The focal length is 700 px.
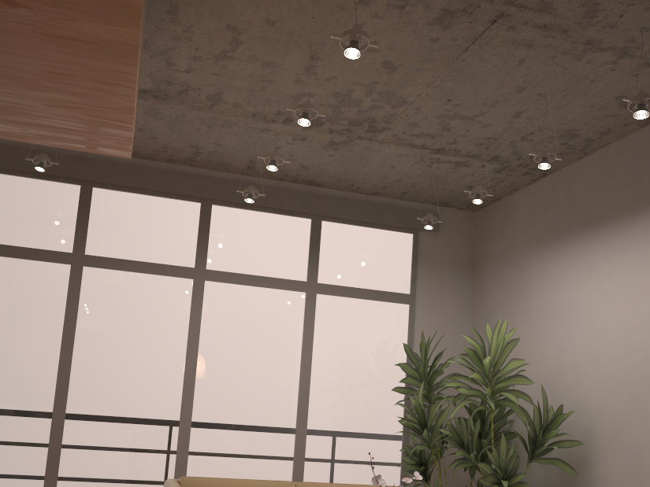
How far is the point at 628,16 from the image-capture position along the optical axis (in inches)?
142

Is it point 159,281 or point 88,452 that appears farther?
point 159,281

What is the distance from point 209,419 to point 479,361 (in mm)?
2364

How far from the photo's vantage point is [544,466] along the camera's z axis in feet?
17.3

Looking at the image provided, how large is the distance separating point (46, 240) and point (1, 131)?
237 cm

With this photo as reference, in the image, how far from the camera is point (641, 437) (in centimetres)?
438

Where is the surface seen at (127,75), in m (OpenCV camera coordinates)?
(-0.79, -0.67, 2.84)

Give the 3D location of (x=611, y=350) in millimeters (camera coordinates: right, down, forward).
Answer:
(1966, 738, 4787)

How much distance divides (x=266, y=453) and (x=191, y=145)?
2683 mm

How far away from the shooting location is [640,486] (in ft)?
14.2

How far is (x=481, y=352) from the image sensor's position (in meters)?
4.90

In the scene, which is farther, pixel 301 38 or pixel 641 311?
pixel 641 311

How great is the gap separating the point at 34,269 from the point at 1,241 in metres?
0.34

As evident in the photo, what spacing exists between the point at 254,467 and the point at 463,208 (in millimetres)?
3190

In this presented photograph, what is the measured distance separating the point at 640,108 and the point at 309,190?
3415 mm

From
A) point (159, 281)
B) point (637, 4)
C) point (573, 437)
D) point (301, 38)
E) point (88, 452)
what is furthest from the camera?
point (159, 281)

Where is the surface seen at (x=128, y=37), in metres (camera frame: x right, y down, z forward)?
(-0.70, -0.74, 2.55)

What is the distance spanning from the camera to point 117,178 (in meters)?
5.98

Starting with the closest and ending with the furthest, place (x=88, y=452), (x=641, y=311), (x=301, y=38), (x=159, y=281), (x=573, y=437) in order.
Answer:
1. (x=301, y=38)
2. (x=641, y=311)
3. (x=573, y=437)
4. (x=88, y=452)
5. (x=159, y=281)

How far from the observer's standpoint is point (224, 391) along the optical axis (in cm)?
590

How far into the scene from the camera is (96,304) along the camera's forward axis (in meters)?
5.75

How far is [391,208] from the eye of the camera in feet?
21.9

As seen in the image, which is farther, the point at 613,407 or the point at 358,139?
the point at 358,139
